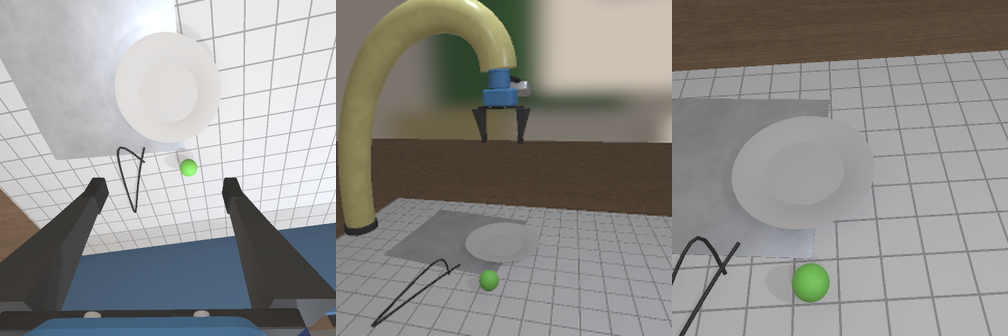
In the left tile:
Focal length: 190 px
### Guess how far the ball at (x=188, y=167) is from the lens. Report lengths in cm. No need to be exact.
Its depth is about 41 cm.

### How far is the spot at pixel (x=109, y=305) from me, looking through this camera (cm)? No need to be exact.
Roughly 57 cm.

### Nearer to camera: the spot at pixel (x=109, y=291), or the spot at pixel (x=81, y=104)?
The spot at pixel (x=81, y=104), I think.

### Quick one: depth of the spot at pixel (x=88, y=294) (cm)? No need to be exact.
Around 61 cm.

